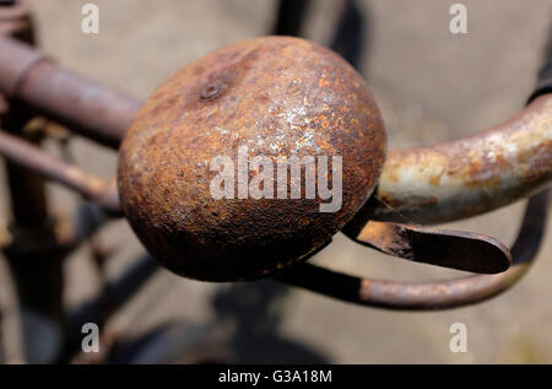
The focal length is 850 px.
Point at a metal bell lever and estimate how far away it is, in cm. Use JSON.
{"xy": [436, 247], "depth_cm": 18.0}
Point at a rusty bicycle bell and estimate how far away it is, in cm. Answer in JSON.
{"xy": [272, 129], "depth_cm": 17.7}
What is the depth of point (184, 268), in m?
0.193
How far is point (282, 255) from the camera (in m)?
0.185
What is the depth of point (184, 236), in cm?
18.6
